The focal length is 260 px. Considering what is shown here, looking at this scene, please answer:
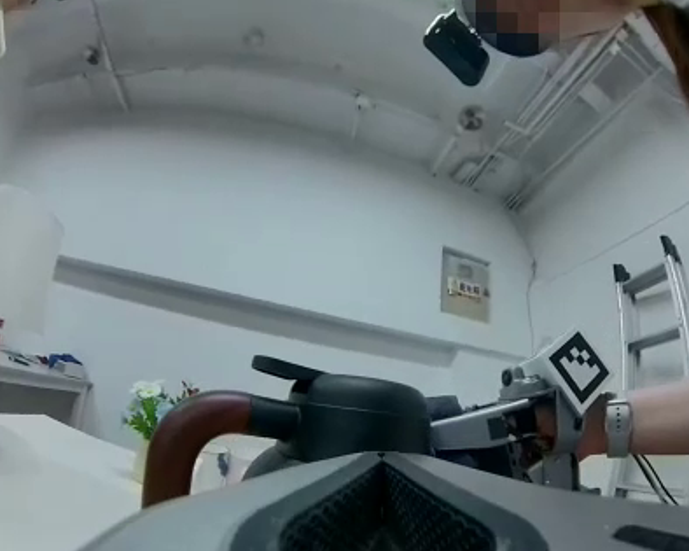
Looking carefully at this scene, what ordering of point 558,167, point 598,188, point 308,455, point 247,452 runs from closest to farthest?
1. point 308,455
2. point 247,452
3. point 598,188
4. point 558,167

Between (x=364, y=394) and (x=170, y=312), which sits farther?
(x=170, y=312)

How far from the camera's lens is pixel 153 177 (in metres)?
1.941

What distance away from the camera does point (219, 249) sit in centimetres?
178.0

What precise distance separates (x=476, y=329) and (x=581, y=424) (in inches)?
77.59

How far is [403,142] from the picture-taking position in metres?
2.428

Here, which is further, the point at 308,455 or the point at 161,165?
the point at 161,165

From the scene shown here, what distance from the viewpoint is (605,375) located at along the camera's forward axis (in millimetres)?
162

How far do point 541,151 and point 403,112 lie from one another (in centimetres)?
144.6

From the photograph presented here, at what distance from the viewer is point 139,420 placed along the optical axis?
37.5 centimetres

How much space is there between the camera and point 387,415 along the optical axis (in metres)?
0.127

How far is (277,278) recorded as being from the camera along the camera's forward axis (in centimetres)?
176.1

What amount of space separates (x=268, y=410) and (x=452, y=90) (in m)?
2.627

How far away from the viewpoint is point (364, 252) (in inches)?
77.69

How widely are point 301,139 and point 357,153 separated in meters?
0.523

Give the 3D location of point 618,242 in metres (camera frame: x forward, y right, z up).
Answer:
(1.361, 1.963, 0.344)

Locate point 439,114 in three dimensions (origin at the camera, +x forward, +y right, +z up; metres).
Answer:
(2.158, 0.803, 1.474)
